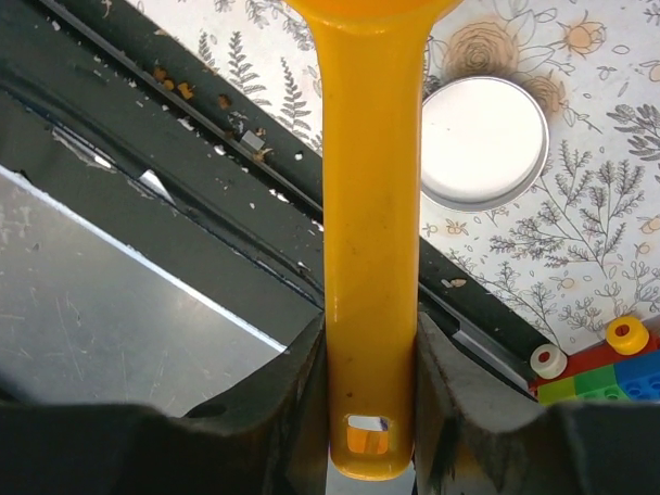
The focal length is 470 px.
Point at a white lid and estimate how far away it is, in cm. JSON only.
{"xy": [483, 122], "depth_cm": 28.1}
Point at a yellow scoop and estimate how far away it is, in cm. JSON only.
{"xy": [371, 30], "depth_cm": 9.6}
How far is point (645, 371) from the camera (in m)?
0.329
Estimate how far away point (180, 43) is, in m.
0.274
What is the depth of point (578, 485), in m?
0.032
